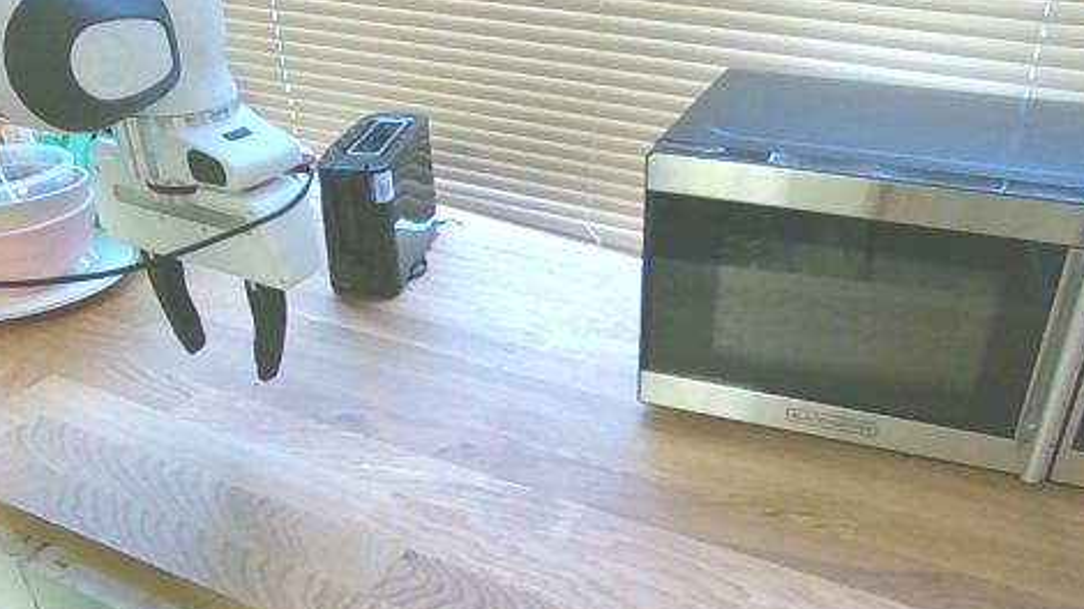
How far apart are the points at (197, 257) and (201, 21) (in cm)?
17.6
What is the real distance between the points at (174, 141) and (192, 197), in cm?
5.0
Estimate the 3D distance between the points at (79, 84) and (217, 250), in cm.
17.4
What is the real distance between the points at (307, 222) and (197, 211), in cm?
8.6
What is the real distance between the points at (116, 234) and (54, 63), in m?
0.239
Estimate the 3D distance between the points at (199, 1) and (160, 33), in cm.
5.3
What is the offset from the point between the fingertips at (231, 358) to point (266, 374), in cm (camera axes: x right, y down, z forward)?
3.9, 1.3, -2.8
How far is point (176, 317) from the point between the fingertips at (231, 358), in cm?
5.5
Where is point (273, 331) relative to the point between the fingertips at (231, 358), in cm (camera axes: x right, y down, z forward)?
5.0, -2.2, -4.3
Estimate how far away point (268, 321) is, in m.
0.707
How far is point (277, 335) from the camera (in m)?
0.724
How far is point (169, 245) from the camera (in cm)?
70.0
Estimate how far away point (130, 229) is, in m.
0.714
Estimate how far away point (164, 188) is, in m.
0.653
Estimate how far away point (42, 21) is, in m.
0.503
